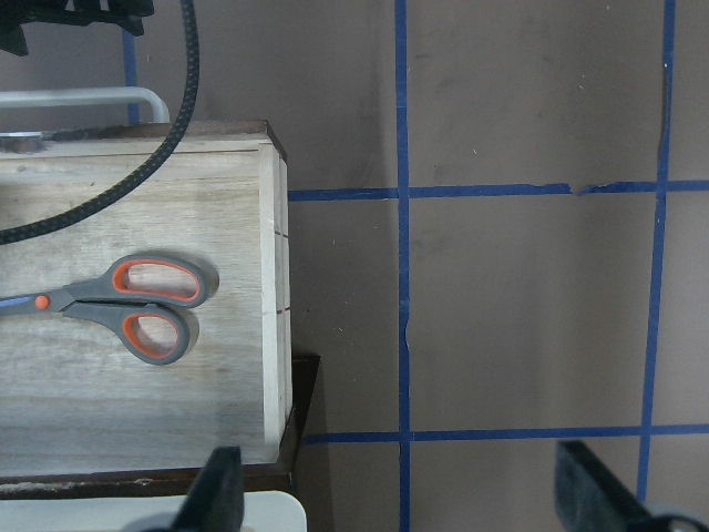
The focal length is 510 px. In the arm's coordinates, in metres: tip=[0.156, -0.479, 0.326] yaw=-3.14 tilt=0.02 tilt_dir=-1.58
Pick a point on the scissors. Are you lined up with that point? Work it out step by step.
Scissors: pixel (129, 307)
Where the gripper would land: (372, 300)
Offset right in the image ≈ -0.175 m
Offset up in the image ≈ 0.017 m
Image right, in the arm's axes = (cos(yaw), sin(yaw)) = (cos(-3.14), sin(-3.14)) = (-1.000, -0.002)
Image up, in the arm's axes = (-sin(yaw), cos(yaw)) = (0.002, -1.000)
Move = offset right * image right + offset up * image up = -0.175 * (-1.000, -0.002) + 0.017 * (0.002, -1.000) = (0.175, -0.017) m
Goal = tip + move = (0.156, -0.479) + (0.175, -0.017) = (0.331, -0.496) m
Length of the move = sqrt(0.175^2 + (-0.017)^2) = 0.176 m
Lined up (within 0.02 m)? 0.176 >= 0.02, so no
